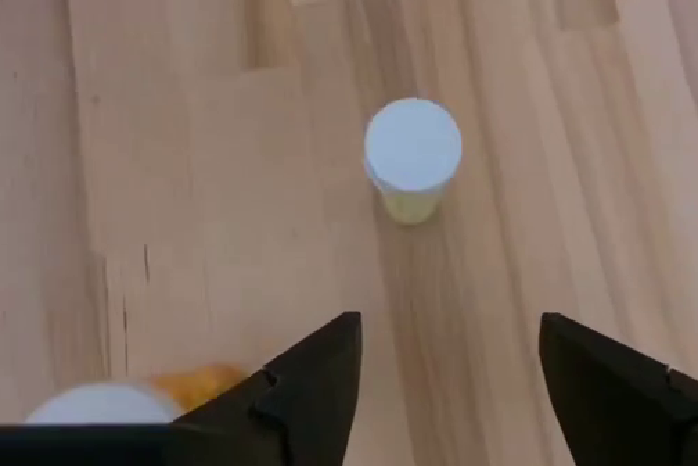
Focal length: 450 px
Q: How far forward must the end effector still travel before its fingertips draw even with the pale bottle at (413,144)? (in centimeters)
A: 3.0 centimetres
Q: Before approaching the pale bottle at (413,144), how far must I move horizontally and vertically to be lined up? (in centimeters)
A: Left by 1.1 centimetres, then up by 4.0 centimetres
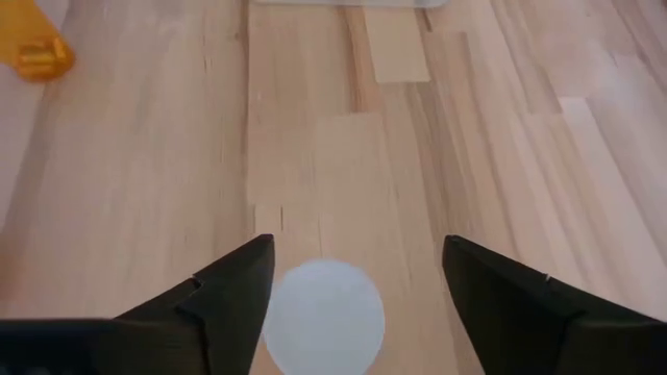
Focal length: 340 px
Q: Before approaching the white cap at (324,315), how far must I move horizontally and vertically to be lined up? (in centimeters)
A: Left by 1.3 centimetres, then down by 2.9 centimetres
